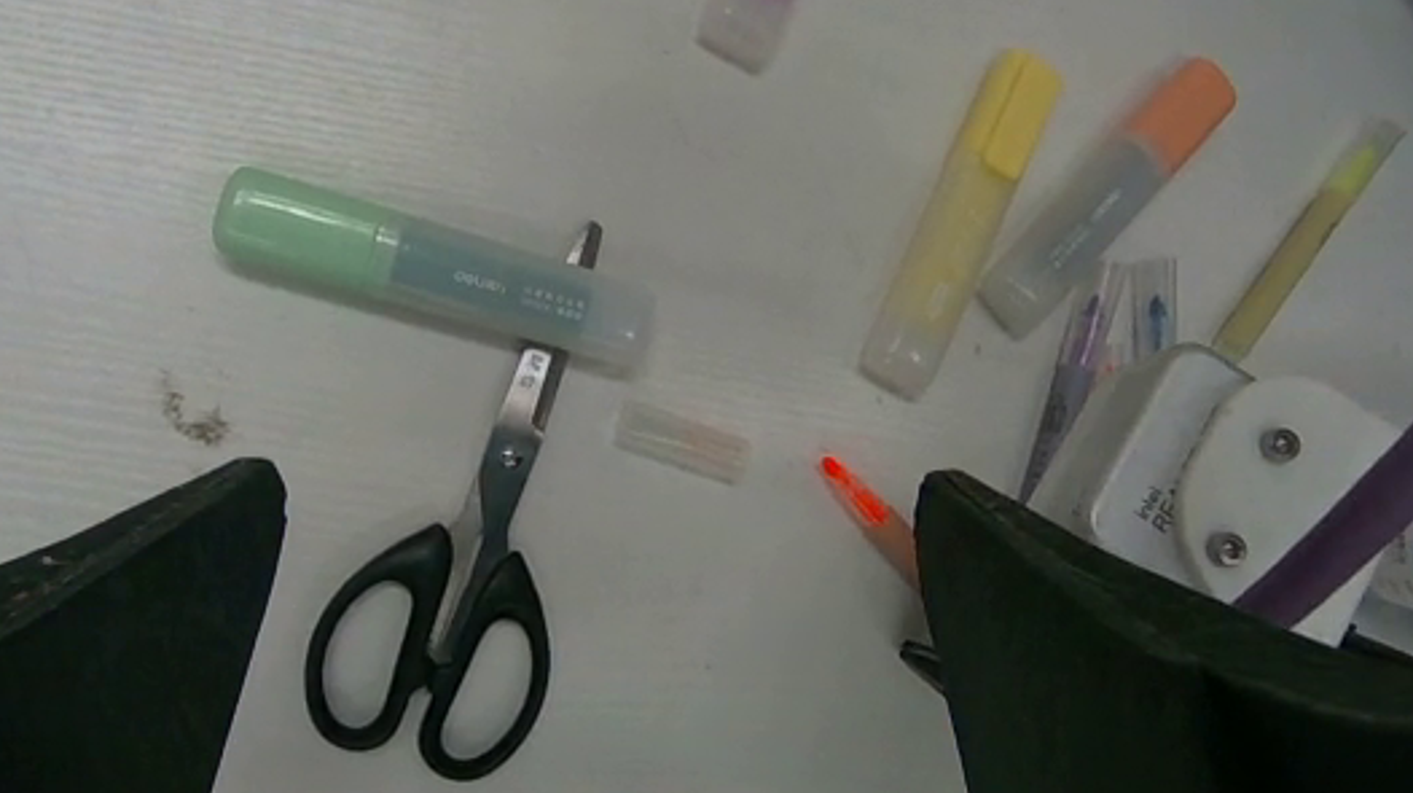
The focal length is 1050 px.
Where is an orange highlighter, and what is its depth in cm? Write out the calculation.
Pixel: (1105, 194)
Edges: (1081, 170), (1133, 217)
Size in pixels = √((1133 - 1081)² + (217 - 170)²) = 70 px
Physical size ≈ 2.3 cm
Distance from the camera = focal length · physical size / size in pixels = 1050 · 2.3 / 70 = 34.5 cm
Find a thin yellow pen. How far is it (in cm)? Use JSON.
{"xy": [1306, 237], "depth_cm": 37.2}
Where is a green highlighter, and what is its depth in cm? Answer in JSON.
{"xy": [431, 267], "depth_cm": 27.5}
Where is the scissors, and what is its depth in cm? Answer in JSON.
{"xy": [458, 606], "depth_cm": 28.4}
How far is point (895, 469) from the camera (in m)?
0.328
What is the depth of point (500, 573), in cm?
28.6
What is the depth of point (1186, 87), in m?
0.349
